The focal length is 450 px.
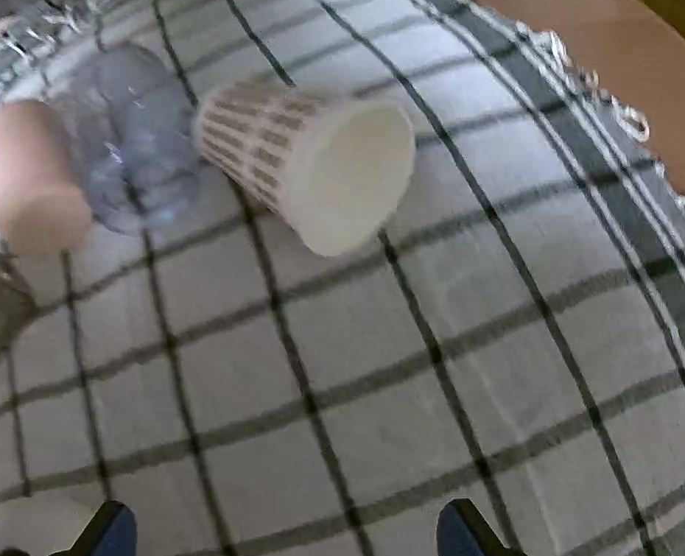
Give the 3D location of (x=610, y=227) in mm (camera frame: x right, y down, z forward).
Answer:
(139, -34, 206)

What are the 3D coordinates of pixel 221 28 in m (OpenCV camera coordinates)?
(-0.086, -0.206, 0.317)

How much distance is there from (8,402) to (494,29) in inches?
15.57

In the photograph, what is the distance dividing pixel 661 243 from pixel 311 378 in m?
0.20

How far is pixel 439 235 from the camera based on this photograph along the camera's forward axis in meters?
0.21

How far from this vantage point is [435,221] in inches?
8.59

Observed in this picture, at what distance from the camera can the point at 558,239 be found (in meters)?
0.21

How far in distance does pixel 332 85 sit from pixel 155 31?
19.4 centimetres

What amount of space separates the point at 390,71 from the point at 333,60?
0.04 m

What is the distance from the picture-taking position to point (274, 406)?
0.19 metres

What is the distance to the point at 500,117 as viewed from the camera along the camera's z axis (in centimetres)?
24.1

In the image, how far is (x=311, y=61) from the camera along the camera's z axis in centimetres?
28.0

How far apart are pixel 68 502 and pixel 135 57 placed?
25.6cm

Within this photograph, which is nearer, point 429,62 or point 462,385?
point 462,385

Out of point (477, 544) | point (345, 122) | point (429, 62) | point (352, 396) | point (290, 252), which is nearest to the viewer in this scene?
point (477, 544)

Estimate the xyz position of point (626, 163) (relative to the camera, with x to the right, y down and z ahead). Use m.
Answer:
(0.163, -0.075, 0.220)

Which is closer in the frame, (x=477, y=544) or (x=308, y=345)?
(x=477, y=544)

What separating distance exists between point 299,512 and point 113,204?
0.581 ft

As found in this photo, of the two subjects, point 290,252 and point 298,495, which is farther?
point 290,252

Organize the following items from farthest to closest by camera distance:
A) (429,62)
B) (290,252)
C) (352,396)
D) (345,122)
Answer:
(429,62), (290,252), (352,396), (345,122)

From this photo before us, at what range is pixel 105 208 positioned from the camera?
0.697ft

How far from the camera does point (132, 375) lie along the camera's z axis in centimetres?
20.7

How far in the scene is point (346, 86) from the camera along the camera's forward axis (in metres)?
0.27
